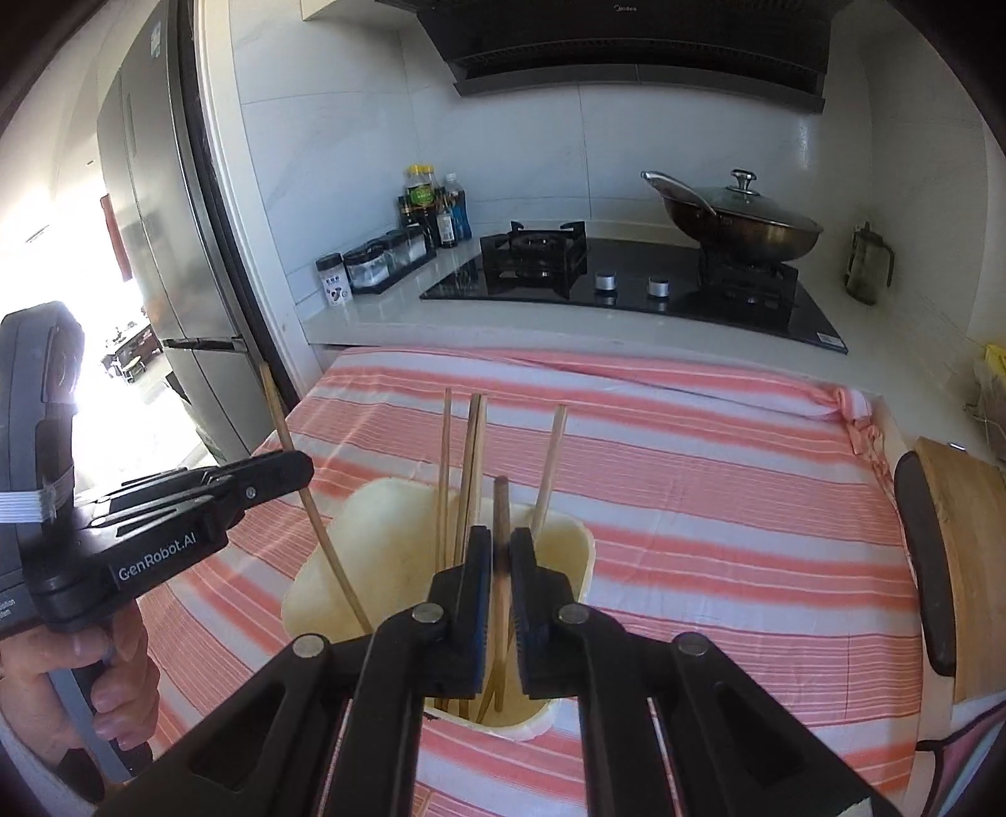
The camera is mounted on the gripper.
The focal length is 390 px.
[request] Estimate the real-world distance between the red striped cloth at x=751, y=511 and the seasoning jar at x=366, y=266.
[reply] 797 mm
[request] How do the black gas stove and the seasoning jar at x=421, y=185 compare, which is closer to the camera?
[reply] The black gas stove
